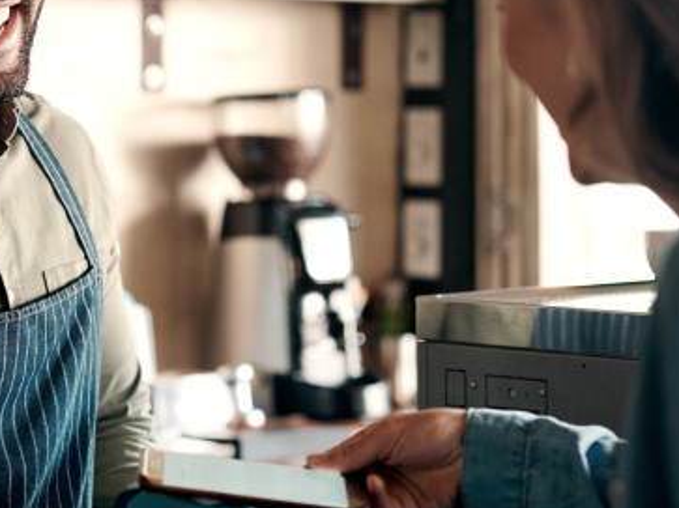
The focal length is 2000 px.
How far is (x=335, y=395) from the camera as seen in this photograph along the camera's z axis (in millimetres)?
4164

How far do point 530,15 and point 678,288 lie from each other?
0.80 ft

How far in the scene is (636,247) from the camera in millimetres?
4602

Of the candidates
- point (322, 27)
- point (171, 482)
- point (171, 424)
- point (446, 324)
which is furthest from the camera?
point (322, 27)

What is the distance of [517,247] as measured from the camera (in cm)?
445

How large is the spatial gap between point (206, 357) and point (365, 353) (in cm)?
43

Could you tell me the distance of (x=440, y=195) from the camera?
463 cm

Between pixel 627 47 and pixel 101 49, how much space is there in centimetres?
313

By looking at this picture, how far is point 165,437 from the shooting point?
3.81 meters

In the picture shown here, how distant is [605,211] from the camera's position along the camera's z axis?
455 centimetres

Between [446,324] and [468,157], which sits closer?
[446,324]

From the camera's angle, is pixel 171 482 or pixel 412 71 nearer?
pixel 171 482

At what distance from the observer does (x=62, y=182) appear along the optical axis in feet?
7.15

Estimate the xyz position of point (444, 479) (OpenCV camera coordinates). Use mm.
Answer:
(87, 188, 1680)

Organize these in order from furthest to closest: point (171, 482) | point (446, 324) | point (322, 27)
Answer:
point (322, 27) → point (446, 324) → point (171, 482)

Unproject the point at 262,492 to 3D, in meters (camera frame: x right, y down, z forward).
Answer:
(-0.06, 0.18, 1.53)

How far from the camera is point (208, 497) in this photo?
1531 mm

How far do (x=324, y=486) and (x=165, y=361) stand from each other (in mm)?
2774

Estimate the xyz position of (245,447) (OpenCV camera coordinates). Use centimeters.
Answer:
(-18, 38, 390)

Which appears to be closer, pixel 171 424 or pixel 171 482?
pixel 171 482

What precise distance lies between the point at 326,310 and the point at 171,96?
22.7 inches

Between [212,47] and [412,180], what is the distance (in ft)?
2.05

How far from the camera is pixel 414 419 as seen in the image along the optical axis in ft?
5.57
